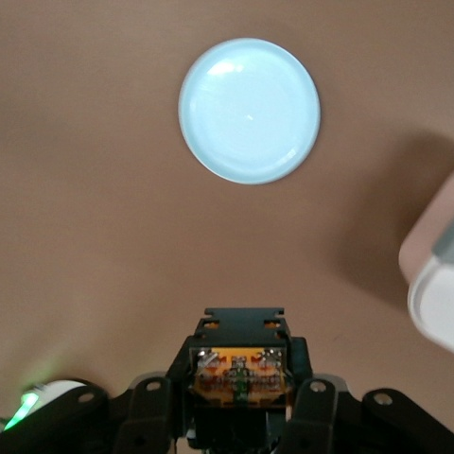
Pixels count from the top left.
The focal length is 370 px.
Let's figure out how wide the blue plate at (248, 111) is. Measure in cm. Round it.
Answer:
19 centimetres
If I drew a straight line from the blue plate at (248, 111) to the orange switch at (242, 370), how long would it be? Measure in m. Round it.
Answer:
0.43 metres
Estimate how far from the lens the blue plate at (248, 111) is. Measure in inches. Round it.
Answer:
20 inches
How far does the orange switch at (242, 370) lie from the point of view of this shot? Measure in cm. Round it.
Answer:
13 centimetres
